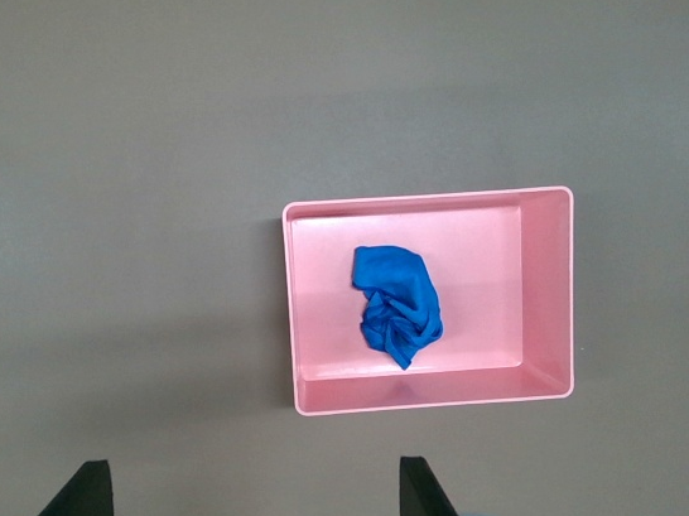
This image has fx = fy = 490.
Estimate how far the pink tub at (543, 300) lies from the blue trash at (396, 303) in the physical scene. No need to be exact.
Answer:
It's about 18 cm.
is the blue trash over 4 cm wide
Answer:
yes
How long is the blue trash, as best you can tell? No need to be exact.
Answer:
It's about 15 cm long.
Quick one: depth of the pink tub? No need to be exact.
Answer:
Roughly 58 cm.
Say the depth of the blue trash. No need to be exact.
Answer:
The depth is 58 cm.
